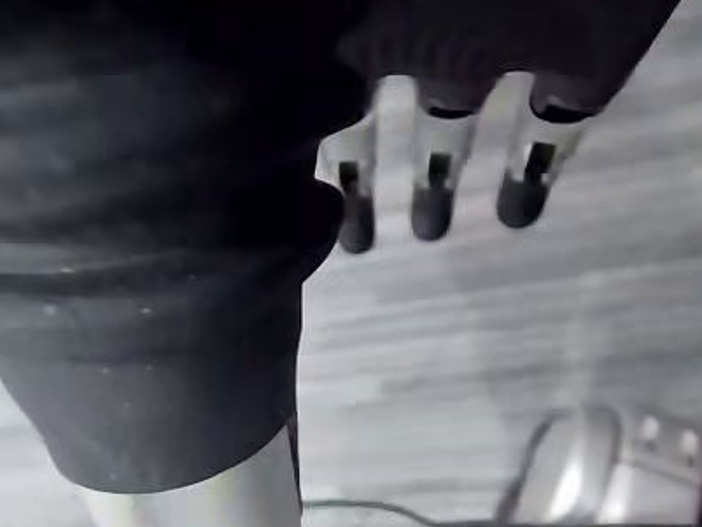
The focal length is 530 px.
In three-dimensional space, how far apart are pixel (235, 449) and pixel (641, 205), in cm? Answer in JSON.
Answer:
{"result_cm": 60.5}
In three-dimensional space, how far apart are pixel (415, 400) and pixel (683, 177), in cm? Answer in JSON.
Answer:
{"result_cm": 38.8}
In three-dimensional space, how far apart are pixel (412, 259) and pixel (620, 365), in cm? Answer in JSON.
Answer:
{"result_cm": 26.0}
